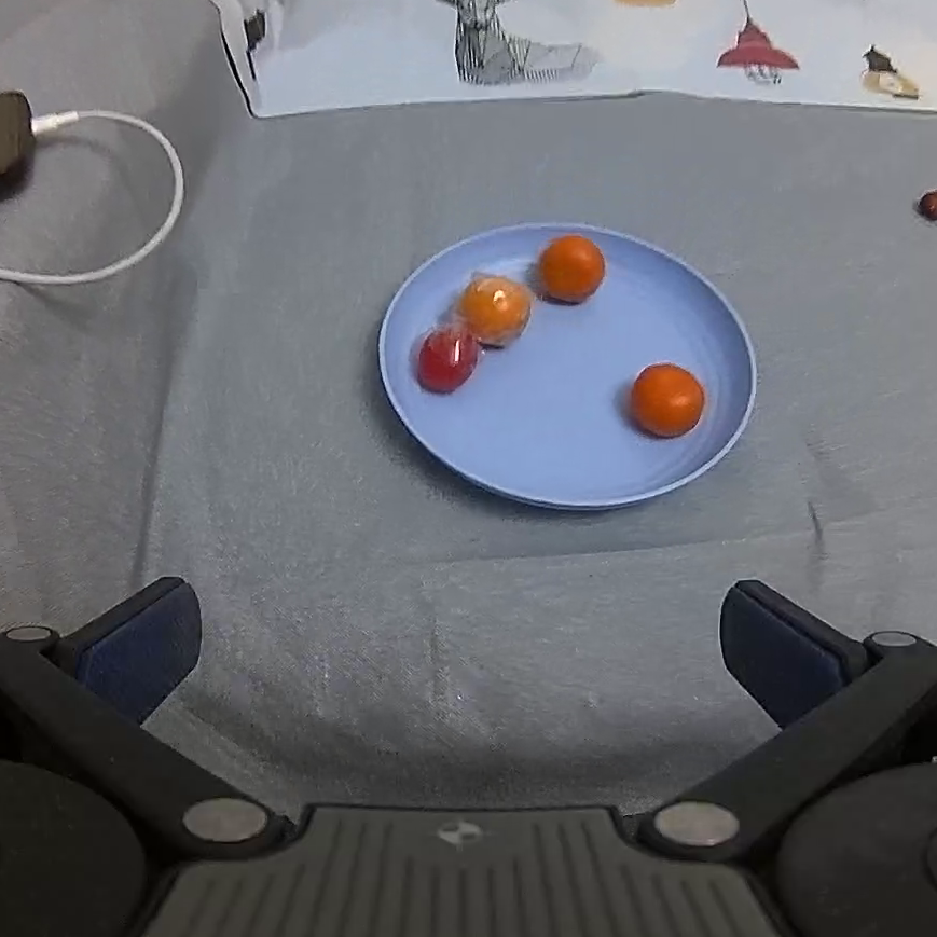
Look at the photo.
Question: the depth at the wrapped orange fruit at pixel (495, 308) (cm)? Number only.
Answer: 43.0

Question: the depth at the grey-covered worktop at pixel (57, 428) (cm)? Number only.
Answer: 29.9

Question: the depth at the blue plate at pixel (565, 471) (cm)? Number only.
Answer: 39.7

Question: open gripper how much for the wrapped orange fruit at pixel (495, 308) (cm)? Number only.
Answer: 3.9

